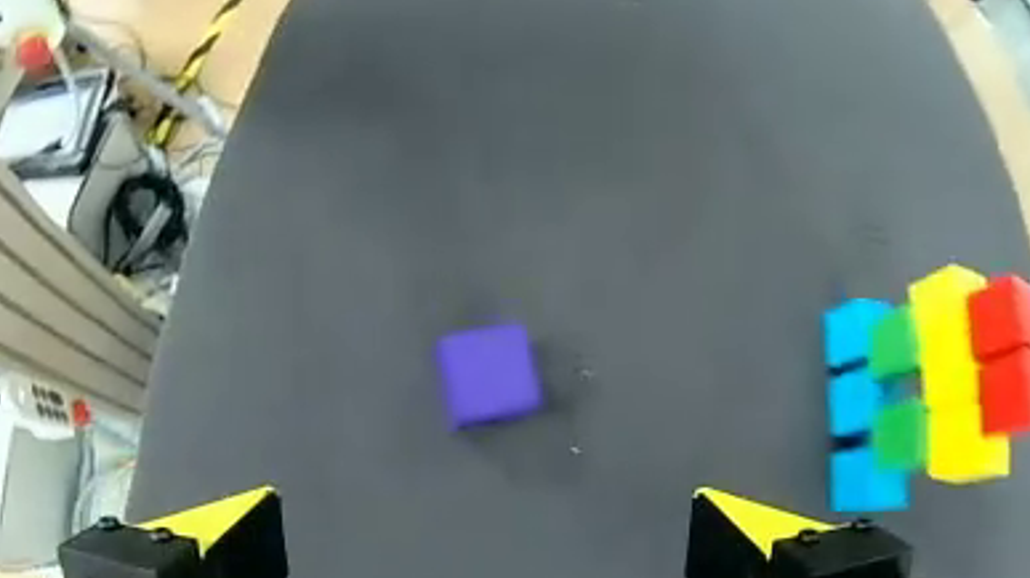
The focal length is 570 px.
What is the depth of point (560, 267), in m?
0.24
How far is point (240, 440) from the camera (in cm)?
19.2
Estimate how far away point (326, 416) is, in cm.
20.2
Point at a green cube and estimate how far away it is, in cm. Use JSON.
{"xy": [900, 424], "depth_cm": 20.8}
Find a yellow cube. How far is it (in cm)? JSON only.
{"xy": [964, 454], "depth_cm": 17.2}
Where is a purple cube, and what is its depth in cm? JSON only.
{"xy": [485, 366], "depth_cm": 19.0}
